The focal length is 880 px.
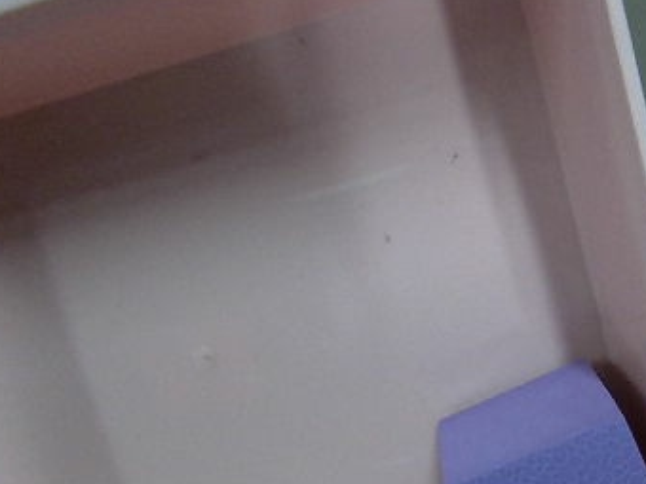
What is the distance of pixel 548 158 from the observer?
12.73 inches

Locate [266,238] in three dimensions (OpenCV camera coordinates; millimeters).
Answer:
(-21, -1, 339)

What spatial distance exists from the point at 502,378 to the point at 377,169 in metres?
0.093

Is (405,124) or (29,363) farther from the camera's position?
(29,363)

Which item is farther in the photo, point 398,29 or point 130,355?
point 130,355

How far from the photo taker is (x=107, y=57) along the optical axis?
12.09 inches

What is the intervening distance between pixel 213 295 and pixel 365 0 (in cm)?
12.4

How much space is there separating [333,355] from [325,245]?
43 millimetres

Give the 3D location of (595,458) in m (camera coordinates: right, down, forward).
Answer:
(0.086, 0.068, 0.270)

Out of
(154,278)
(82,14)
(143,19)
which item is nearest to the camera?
(82,14)

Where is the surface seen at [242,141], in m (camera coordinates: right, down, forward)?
(-0.030, -0.038, 0.337)

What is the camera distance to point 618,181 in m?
0.251

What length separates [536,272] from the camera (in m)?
0.327

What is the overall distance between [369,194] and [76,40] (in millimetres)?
116

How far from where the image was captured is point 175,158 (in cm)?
34.1

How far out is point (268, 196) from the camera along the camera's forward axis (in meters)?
0.338

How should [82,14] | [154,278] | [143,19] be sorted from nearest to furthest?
[82,14]
[143,19]
[154,278]

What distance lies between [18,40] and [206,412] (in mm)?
157

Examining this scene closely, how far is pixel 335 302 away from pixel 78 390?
10.9 cm

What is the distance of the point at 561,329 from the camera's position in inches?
12.92

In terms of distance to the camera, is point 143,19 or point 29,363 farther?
point 29,363

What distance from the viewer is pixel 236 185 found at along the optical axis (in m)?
0.339

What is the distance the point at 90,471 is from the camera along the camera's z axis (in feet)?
1.168
